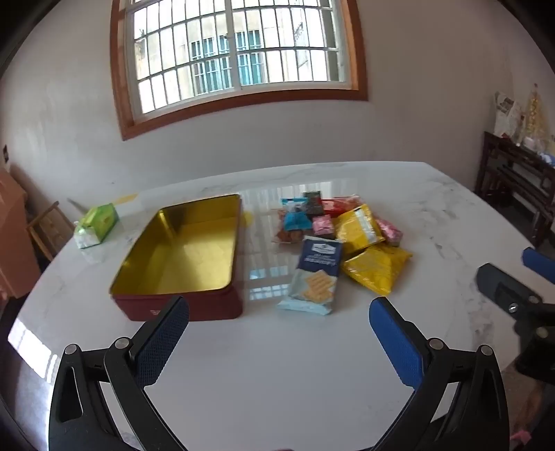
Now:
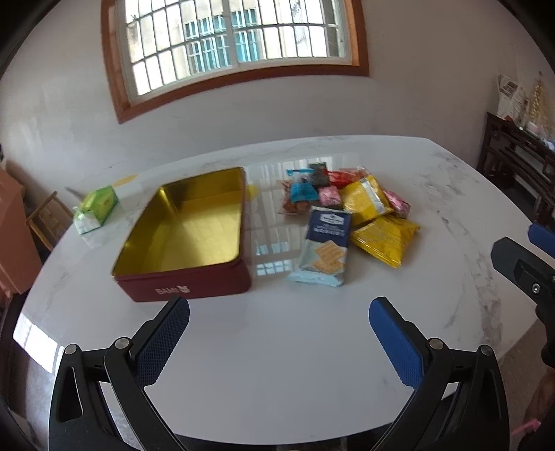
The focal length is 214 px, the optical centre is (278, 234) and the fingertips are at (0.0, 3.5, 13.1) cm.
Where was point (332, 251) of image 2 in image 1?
[322, 280]
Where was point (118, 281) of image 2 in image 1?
[115, 299]
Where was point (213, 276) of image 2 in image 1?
[206, 301]
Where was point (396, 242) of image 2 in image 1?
[387, 271]
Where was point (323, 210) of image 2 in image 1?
[315, 239]
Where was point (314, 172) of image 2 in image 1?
[308, 201]
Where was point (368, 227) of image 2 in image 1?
[359, 257]
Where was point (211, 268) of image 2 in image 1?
[205, 294]
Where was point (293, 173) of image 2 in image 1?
[287, 202]
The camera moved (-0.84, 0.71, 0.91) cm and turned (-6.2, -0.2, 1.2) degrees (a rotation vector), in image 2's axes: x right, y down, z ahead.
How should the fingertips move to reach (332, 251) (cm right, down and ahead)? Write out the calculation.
Match in image 1: (322, 280)
Lens distortion: small
Corrected for the turn = (322, 280) rotated by (6.2, 0.2, -1.2) degrees = (323, 255)
Shift in x = 323 - 332 = -9 px, too small to triangulate
Estimated depth ≈ 23.7 cm
Right of the camera = (x - centre x) · depth / focal length = (332 - 278) · 23.7 / 214 = 6.0 cm
Down from the camera = (y - centre y) · depth / focal length = (251 - 234) · 23.7 / 214 = 1.9 cm
From the fingertips = (right, down, depth) - fingertips = (6.0, 1.9, 23.7) - (0.0, 3.5, 13.1) = (6.0, -1.6, 10.6) cm
Between the fingers? no
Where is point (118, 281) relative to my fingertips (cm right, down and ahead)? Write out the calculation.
Match in image 1: (115, 299)
Lens distortion: too large to triangulate
Estimated depth ≈ 20.0 cm
Right of the camera ≈ -19.3 cm
Down from the camera ≈ 5.6 cm
From the fingertips = (right, down, depth) - fingertips = (-19.3, 5.6, 20.0) - (0.0, 3.5, 13.1) = (-19.3, 2.1, 6.9) cm
Between the fingers? no
